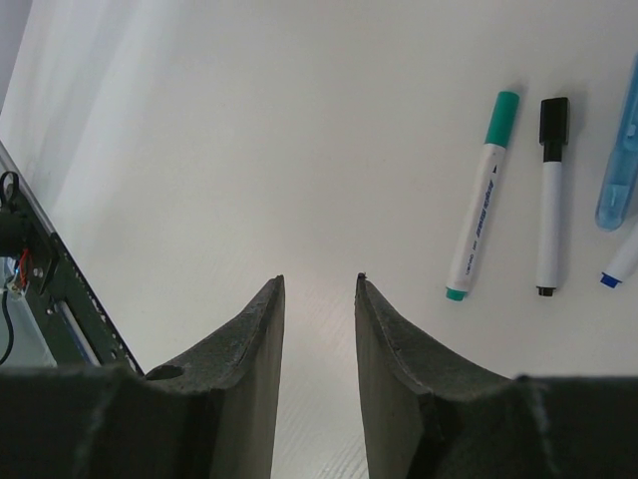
depth at point (x=624, y=358) - 20.7 cm.
point (x=568, y=275) vs point (x=134, y=159) farther - Point (x=134, y=159).
3D dist point (x=568, y=275) to point (x=527, y=87) - 10.7 cm.
viewer distance to point (x=132, y=266) - 46.7 cm.
